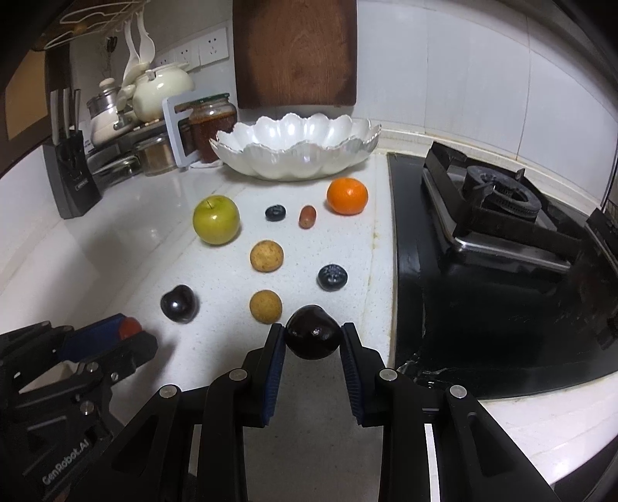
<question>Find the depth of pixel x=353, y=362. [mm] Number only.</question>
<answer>88</answer>
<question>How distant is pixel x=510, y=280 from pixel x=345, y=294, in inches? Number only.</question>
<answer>6.5</answer>
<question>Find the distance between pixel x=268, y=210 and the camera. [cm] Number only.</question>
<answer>25.5</answer>
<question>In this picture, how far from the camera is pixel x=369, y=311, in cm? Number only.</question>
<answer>16.6</answer>
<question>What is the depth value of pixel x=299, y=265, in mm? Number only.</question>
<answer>205</answer>
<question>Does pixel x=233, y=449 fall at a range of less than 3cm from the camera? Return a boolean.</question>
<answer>false</answer>
